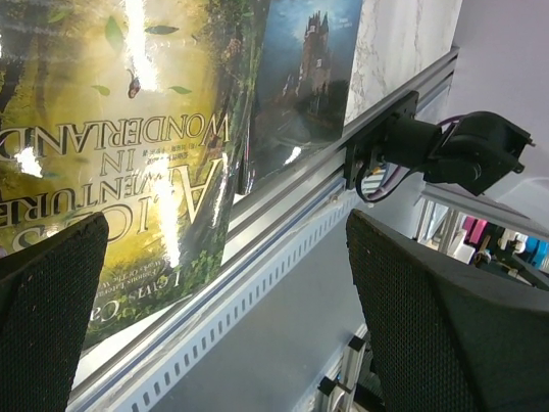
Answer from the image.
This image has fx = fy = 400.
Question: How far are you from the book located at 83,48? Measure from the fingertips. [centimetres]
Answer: 7.7

